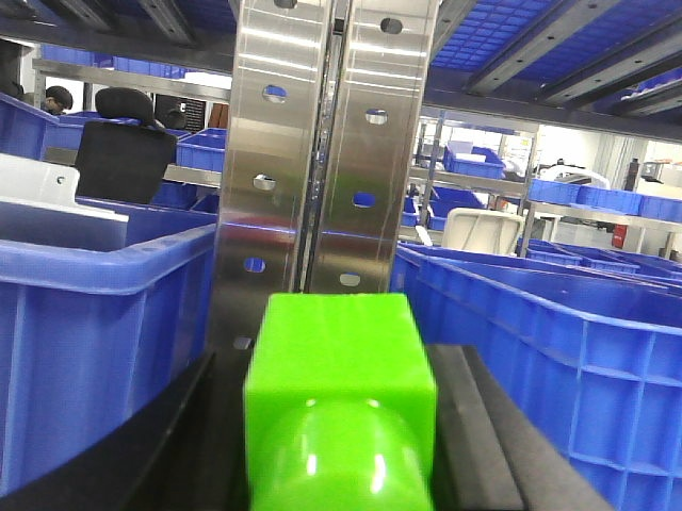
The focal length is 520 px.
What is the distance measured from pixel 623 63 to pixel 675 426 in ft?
2.096

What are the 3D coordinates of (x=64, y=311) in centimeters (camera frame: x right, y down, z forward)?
(-10.6, 3.2, 21.3)

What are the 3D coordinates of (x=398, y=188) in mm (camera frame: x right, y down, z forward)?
(40, -25, 298)

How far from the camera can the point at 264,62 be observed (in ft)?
0.907

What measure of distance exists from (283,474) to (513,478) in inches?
1.26

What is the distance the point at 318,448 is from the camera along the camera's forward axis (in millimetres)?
76

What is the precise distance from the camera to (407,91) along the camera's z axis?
0.945 ft

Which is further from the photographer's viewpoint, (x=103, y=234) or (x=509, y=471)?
(x=103, y=234)

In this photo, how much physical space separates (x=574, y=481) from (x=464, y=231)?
2.384 metres

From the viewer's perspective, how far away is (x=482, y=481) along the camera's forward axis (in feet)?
0.240

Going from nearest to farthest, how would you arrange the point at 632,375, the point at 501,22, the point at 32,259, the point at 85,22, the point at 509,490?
the point at 509,490 < the point at 32,259 < the point at 632,375 < the point at 501,22 < the point at 85,22

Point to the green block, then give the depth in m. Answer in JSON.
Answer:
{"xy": [341, 395], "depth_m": 0.083}

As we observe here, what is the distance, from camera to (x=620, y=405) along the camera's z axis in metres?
0.268

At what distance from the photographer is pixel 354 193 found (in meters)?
0.296

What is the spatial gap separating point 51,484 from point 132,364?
0.601ft

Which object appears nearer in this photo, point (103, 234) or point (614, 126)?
point (103, 234)

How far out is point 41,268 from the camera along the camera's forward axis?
0.661ft

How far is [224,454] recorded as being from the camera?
3.36 inches
